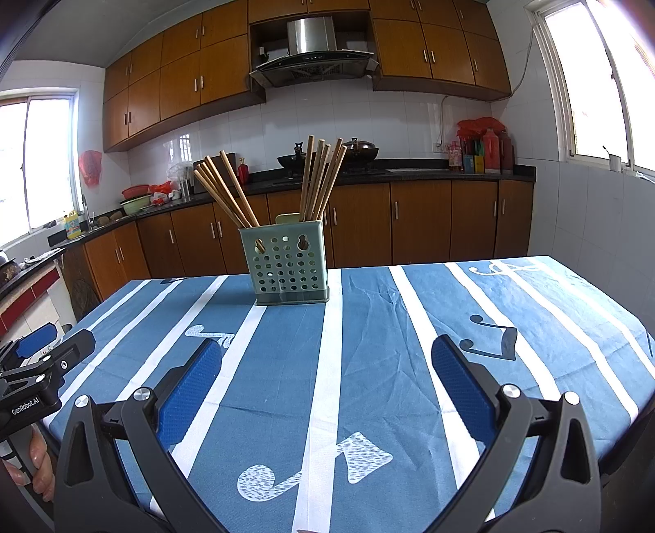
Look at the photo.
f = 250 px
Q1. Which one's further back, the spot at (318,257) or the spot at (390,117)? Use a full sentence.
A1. Given the spot at (318,257) and the spot at (390,117), the farther one from the lens is the spot at (390,117).

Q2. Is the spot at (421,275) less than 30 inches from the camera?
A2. Yes.

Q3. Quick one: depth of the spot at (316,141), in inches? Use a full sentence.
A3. The image puts the spot at (316,141) at a depth of 73.8 inches.

